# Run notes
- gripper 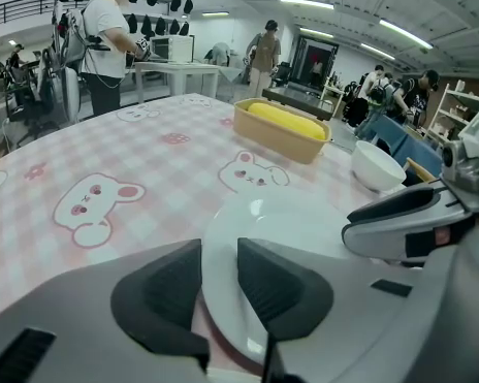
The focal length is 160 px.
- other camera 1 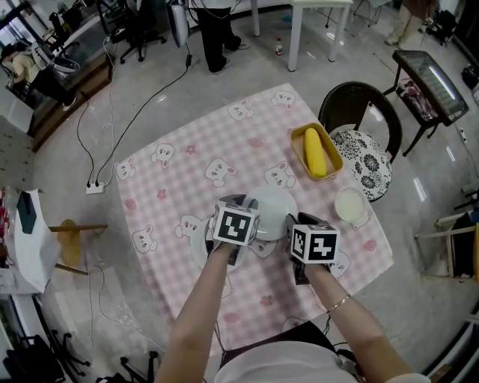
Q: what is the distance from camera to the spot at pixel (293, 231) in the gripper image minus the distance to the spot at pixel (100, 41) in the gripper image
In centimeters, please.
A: -32.9 cm
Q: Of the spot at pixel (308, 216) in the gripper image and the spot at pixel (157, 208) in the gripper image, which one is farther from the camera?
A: The spot at pixel (308, 216) in the gripper image
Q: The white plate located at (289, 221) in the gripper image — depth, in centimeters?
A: 15.7 cm
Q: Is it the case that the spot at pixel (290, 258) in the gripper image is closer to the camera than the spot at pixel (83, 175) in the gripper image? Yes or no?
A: Yes
